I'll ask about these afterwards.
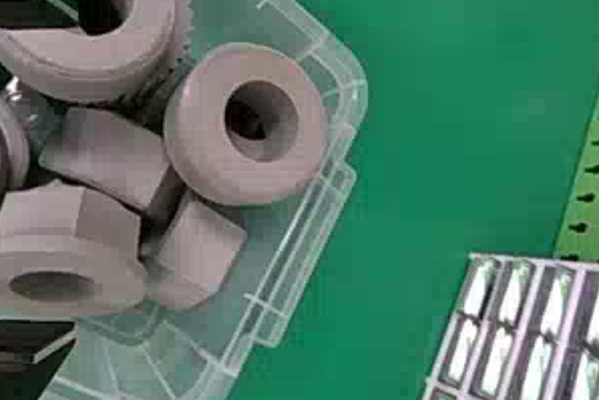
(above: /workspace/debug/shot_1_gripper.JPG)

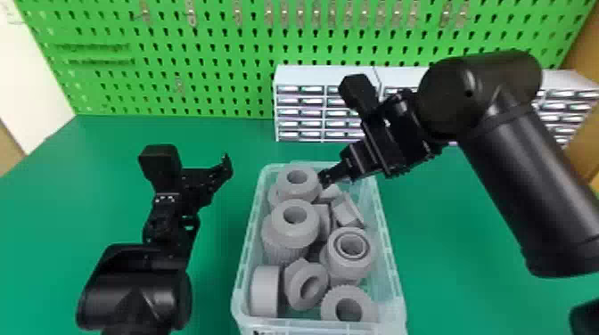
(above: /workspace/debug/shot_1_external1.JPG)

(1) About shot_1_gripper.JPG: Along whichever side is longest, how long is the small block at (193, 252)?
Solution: 3.1 in
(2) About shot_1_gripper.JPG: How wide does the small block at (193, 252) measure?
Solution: 2.1 in
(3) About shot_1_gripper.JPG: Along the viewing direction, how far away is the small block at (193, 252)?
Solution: 11.9 in
